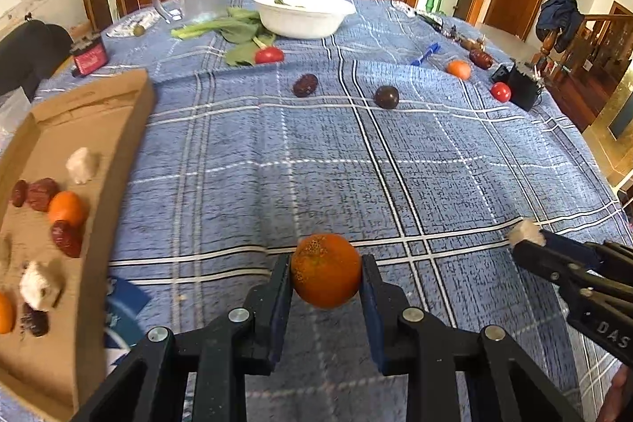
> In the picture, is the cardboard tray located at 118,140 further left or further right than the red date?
left
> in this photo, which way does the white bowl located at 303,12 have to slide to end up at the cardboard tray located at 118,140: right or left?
left
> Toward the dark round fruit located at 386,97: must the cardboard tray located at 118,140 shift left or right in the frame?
right
